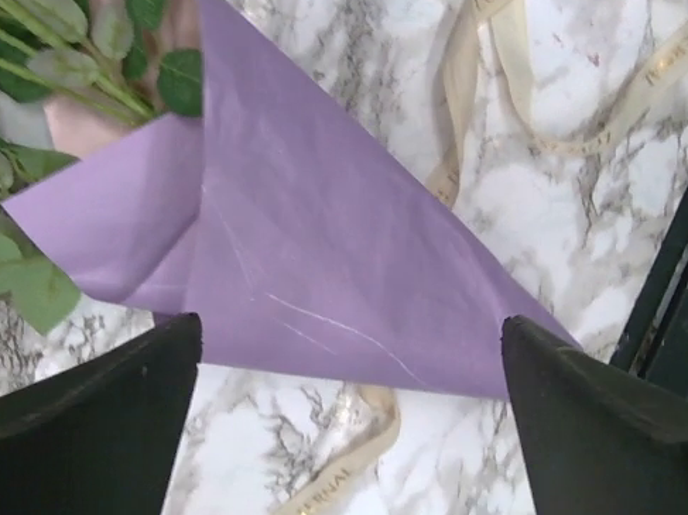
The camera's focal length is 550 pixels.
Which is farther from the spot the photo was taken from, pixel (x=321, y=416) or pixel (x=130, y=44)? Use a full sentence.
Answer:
Looking at pixel (x=321, y=416) and pixel (x=130, y=44), the one further back is pixel (x=321, y=416).
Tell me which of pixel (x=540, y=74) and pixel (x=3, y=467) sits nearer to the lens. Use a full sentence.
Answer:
Looking at pixel (x=540, y=74) and pixel (x=3, y=467), what sits nearer the lens is pixel (x=3, y=467).
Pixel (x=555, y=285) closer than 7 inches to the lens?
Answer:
No.
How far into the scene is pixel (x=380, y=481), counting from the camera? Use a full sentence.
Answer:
Pixel (x=380, y=481) has a depth from the camera of 15.6 inches.
